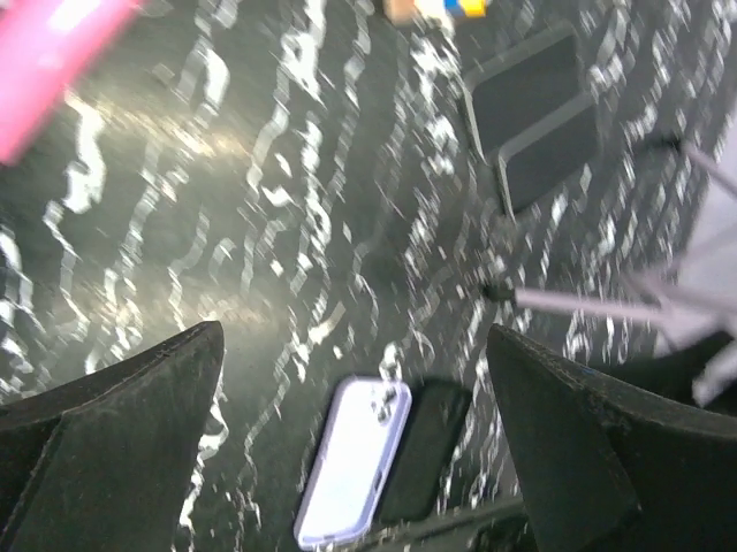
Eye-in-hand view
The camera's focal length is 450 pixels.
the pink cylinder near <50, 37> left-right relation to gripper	Left.
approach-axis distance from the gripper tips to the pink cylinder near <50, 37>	115 millimeters.
